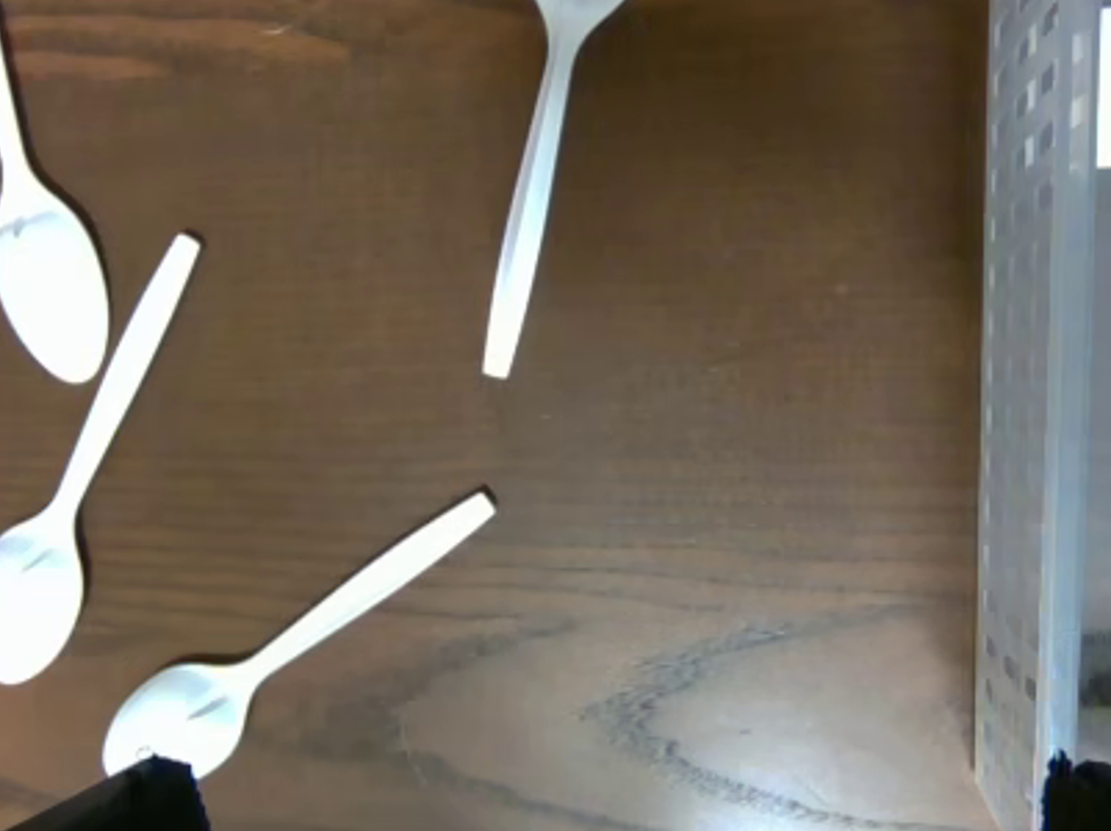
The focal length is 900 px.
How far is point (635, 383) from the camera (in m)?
0.283
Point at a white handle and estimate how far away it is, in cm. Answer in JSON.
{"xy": [153, 311], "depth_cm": 29.2}
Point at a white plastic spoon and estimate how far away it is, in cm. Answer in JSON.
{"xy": [48, 281], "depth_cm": 29.3}
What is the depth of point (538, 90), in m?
0.276
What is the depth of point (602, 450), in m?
0.286
